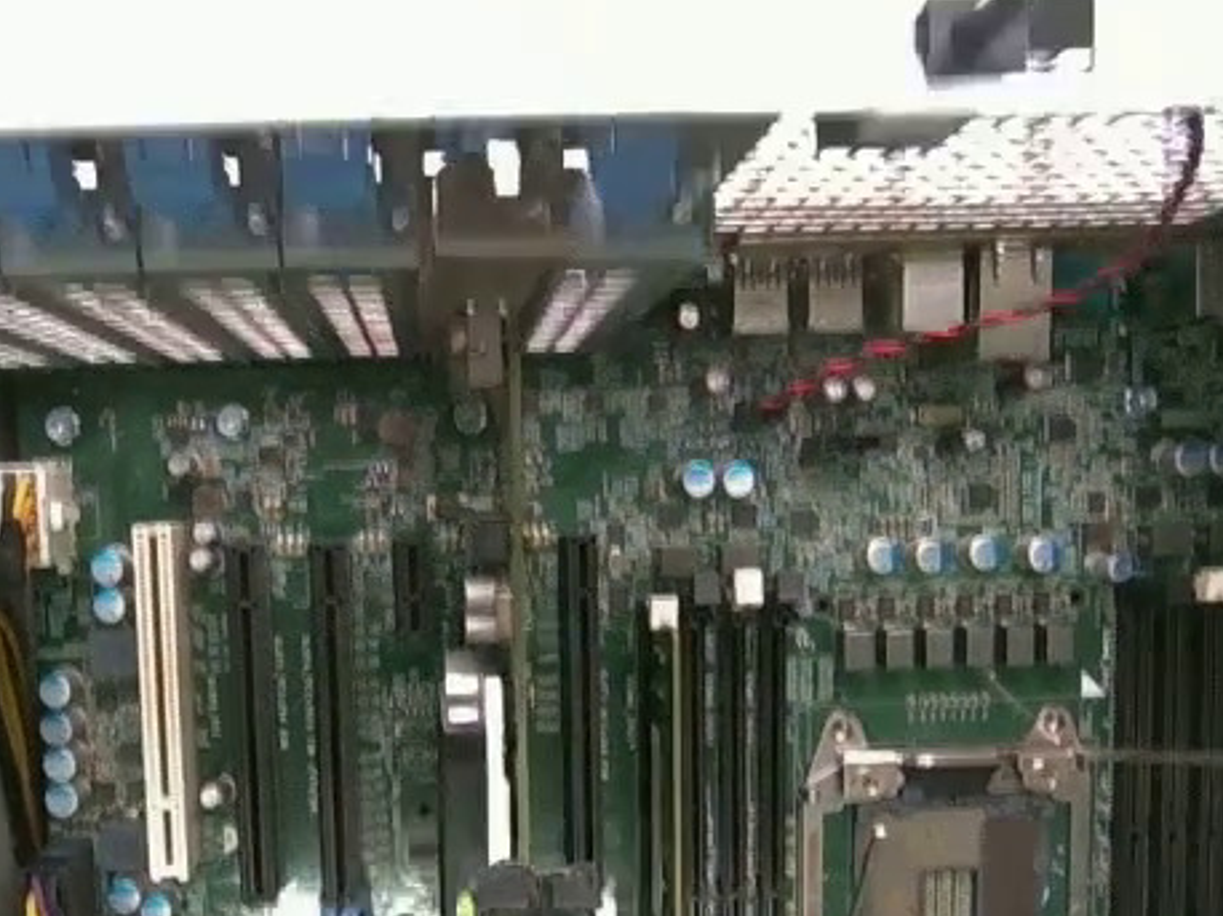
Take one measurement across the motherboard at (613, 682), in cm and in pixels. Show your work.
Actual span ≈ 27.2 cm
Edge pixels: (45, 704), (1120, 664)
Span in pixels = √((1120 − 45)² + (704 − 664)²) = 1076 px
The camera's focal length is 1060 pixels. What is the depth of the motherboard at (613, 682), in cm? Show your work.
Distance = focal length × actual span ÷ span in pixels = 1060 × 27.2 ÷ 1076 = 26.8 cm
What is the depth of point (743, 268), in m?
0.244
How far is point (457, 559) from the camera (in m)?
0.263
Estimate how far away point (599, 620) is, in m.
0.264
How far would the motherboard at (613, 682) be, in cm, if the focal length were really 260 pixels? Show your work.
Distance = focal length × actual span ÷ span in pixels = 260 × 27.2 ÷ 1076 = 6.6 cm
